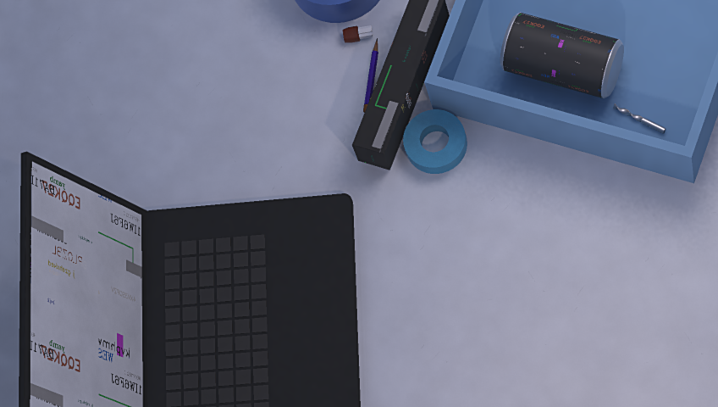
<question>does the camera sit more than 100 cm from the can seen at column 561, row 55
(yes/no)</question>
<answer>Yes.</answer>
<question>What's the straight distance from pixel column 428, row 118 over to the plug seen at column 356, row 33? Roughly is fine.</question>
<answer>About 14 cm apart.</answer>
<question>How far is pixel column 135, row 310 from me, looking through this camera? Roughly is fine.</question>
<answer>Close to 307 cm.</answer>
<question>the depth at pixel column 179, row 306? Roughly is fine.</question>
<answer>309 cm from the camera.</answer>
